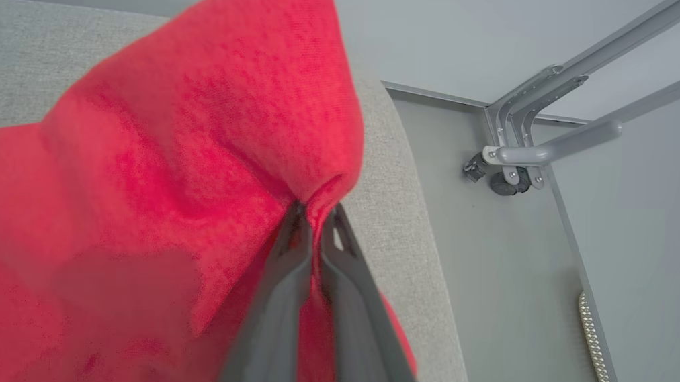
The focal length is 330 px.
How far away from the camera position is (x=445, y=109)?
2.447 ft

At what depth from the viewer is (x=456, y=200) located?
2.294 feet

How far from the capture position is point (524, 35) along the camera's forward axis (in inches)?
23.10

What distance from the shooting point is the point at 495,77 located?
68.9 centimetres

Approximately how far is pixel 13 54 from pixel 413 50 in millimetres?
562

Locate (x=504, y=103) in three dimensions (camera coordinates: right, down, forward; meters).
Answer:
(0.363, -0.195, 0.748)

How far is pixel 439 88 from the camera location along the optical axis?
0.714 meters

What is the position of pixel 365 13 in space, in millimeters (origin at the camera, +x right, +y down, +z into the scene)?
(39, -279, 514)

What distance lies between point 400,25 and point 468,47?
14.3 centimetres

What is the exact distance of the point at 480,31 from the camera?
22.38 inches

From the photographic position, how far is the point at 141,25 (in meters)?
0.215

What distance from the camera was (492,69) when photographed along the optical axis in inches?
26.24

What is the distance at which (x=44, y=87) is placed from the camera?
0.548 ft

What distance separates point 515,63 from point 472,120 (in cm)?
15.0

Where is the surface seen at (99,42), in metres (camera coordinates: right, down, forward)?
(-0.152, -0.094, 0.195)
